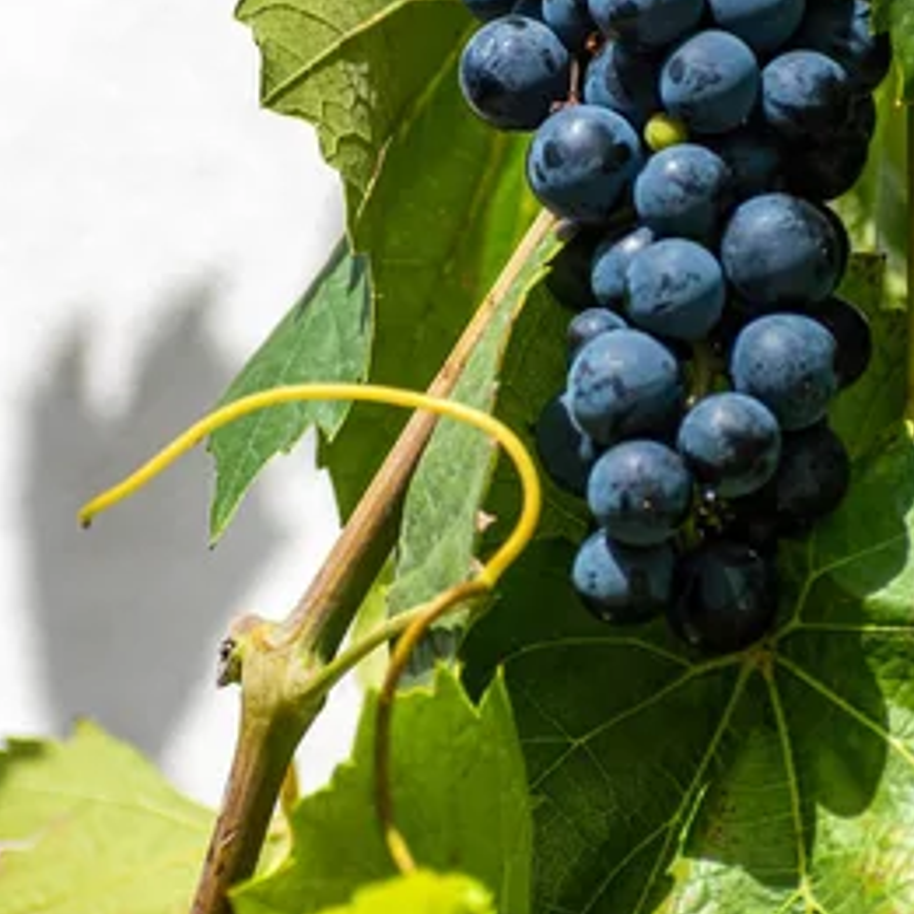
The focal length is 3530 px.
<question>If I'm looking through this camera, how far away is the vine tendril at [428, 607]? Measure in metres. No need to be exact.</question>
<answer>about 0.41 metres</answer>
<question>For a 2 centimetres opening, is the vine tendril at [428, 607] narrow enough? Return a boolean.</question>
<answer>false</answer>
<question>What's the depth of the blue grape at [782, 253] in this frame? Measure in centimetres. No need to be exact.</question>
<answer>about 40 centimetres</answer>
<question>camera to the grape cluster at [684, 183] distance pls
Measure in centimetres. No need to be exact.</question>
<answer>about 41 centimetres</answer>
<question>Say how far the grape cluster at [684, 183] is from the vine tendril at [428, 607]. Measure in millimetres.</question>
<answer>about 58 millimetres</answer>
